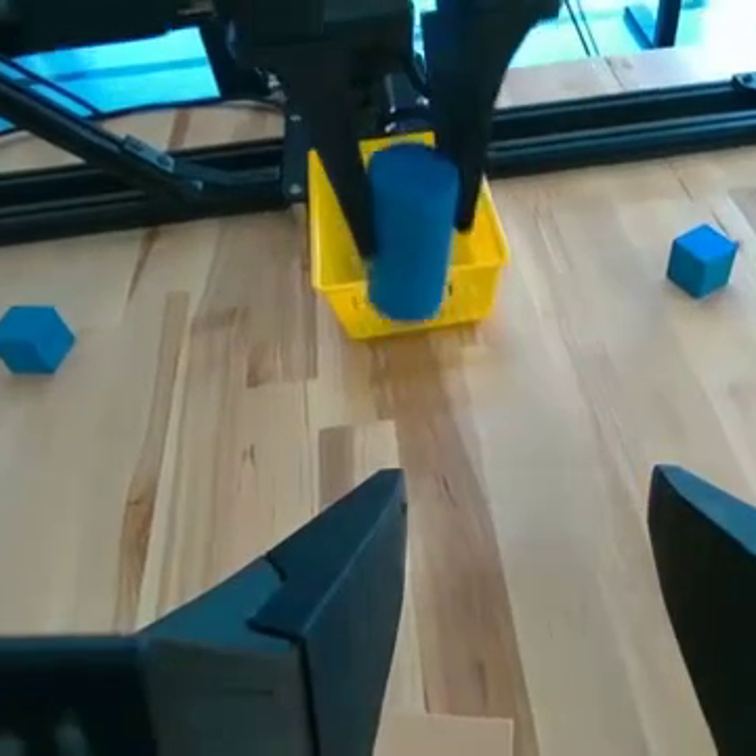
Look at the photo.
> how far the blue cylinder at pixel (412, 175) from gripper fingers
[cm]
14.4 centimetres
